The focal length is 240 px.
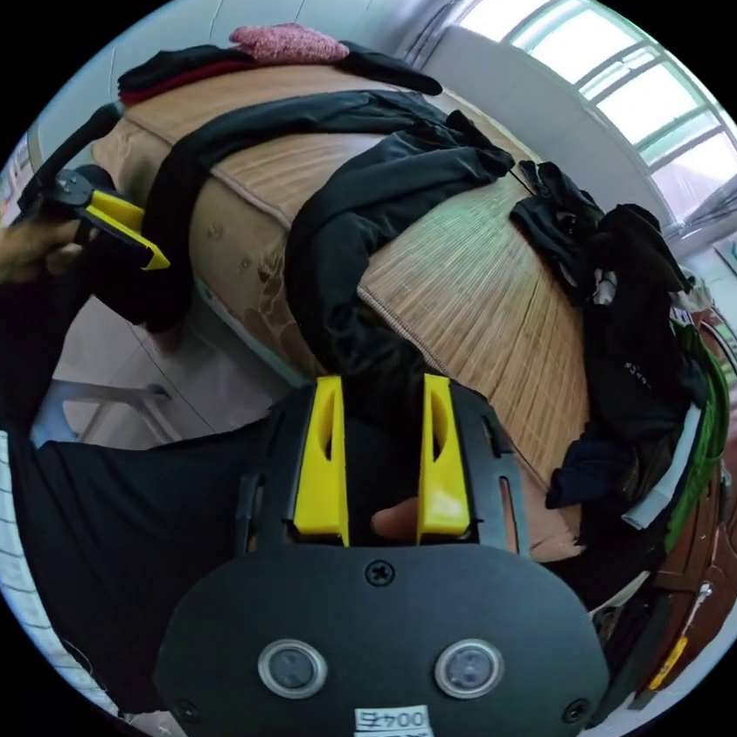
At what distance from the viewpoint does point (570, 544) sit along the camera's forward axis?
259 millimetres

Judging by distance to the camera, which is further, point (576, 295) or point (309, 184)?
point (576, 295)

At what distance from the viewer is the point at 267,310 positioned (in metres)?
0.258

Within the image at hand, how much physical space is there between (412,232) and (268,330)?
0.205m

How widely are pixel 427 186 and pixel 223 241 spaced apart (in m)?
0.262

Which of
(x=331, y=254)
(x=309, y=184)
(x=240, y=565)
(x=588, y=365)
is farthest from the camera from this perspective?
(x=588, y=365)

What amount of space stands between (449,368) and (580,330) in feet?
1.346

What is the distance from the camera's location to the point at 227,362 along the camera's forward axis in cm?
68.7

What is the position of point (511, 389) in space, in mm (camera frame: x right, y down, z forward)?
(165, 22, 251)

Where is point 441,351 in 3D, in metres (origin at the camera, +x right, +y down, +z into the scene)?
(0.070, -0.017, 0.228)

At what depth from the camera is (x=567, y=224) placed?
0.429 metres

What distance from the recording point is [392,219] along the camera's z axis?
0.236 metres

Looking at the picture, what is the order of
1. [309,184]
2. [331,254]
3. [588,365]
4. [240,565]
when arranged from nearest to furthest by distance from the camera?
[240,565]
[331,254]
[309,184]
[588,365]

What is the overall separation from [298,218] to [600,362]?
0.544 m

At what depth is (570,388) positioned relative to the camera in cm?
30.9

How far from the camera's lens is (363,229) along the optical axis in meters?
0.194

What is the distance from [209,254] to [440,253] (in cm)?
28.5

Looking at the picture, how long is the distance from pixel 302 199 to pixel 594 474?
1.738ft

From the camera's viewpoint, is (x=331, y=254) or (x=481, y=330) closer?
(x=331, y=254)

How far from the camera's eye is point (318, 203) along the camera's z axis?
184 millimetres

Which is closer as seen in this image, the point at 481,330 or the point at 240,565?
the point at 240,565

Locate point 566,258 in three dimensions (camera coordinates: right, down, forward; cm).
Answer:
(41.0, -24.3, 38.0)

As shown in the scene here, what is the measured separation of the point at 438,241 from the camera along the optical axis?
0.278m
